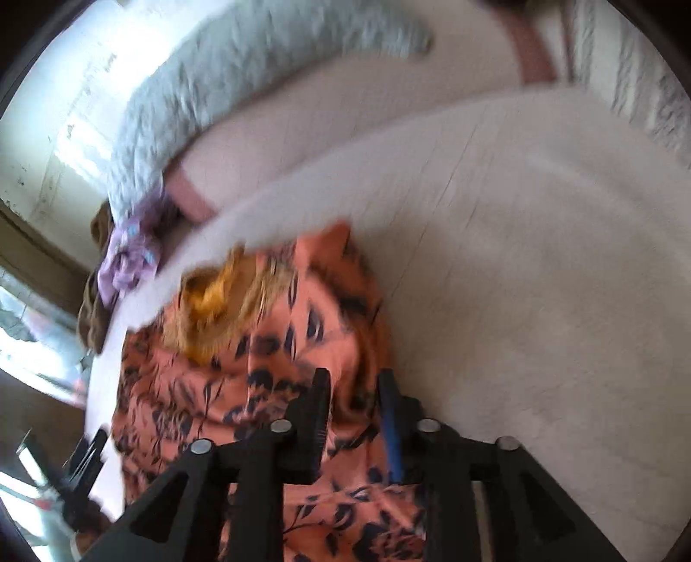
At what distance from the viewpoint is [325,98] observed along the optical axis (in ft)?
1.062

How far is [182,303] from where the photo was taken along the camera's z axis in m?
0.295

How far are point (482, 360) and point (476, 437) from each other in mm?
42

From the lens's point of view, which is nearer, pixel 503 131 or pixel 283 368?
pixel 283 368

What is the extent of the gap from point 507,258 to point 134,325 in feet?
1.834

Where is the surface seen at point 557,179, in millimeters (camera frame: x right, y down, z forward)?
(178, -107, 157)

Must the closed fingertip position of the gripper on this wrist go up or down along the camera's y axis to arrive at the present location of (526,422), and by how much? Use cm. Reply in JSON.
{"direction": "down", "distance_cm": 2.3}

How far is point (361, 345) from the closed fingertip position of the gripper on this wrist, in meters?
0.023

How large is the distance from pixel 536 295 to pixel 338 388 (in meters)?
0.129

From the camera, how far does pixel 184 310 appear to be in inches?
11.33

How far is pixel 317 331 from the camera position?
0.550ft

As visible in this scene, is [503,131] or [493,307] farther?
[503,131]

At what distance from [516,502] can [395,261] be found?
0.171 metres

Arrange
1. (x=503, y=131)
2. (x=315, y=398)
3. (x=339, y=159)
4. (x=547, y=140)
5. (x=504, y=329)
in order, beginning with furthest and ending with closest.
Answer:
(x=339, y=159) > (x=503, y=131) > (x=547, y=140) > (x=504, y=329) > (x=315, y=398)

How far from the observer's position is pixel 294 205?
0.996 ft

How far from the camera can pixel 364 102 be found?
0.331m

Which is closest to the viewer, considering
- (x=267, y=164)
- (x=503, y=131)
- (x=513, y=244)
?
(x=513, y=244)

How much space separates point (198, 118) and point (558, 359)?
51.5 cm

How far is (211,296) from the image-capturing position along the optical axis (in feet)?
0.914

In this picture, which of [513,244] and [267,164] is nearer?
[513,244]

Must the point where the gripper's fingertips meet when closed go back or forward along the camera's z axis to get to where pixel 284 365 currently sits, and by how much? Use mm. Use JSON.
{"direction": "forward", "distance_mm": 50}

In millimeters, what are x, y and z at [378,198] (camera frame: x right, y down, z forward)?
(27, -101, 239)

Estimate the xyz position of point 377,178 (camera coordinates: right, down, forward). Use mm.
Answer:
(29, -134, 259)

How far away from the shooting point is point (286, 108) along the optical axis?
0.331m

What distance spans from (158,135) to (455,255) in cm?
48.2

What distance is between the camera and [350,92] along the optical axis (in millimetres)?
318

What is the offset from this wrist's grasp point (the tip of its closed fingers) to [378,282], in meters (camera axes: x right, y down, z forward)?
(0.020, -0.052, 0.060)
